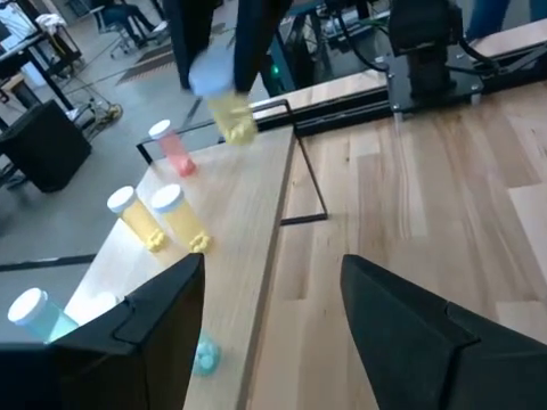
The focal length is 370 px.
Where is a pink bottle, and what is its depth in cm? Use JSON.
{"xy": [161, 132], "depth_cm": 39.2}
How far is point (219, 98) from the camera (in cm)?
17.9
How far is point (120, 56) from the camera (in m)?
5.214
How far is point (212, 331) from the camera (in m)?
0.254
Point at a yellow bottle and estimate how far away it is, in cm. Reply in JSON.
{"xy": [125, 205], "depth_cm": 31.3}
